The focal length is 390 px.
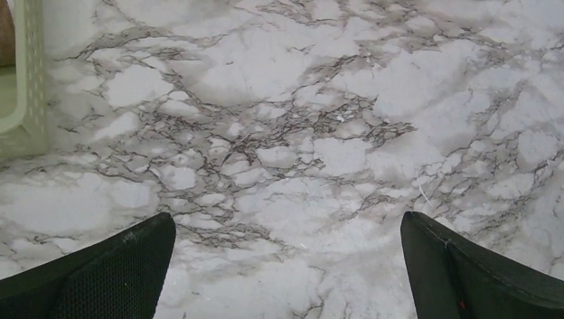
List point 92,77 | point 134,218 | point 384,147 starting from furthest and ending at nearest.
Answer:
point 384,147
point 92,77
point 134,218

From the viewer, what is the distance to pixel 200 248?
0.340m

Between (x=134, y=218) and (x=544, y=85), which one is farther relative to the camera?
(x=544, y=85)

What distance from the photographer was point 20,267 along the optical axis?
30.6cm

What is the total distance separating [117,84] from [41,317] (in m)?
0.329

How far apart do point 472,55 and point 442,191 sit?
0.197m

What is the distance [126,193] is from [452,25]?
439 mm

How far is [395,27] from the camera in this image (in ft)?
1.558

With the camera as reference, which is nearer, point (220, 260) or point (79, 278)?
point (79, 278)

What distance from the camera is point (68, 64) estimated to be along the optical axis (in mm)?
366

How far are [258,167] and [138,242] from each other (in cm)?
26.1

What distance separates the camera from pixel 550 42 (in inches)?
21.22

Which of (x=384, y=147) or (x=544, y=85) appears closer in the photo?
(x=384, y=147)

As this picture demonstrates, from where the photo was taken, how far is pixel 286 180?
37.9cm

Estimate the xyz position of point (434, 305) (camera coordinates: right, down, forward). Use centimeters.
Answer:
(4.5, 4.3, 11.2)

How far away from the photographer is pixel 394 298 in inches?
14.39

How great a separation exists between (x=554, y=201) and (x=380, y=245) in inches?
9.67

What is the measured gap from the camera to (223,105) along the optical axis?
0.388 meters

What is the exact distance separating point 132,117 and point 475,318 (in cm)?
34.0

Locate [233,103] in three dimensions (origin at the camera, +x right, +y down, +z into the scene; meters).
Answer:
(-0.047, -0.055, 0.392)

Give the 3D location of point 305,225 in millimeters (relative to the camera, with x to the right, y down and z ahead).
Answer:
(22, 62, 368)

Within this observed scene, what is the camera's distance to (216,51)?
1.332ft

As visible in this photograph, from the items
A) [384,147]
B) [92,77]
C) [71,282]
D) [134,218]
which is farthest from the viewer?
[384,147]
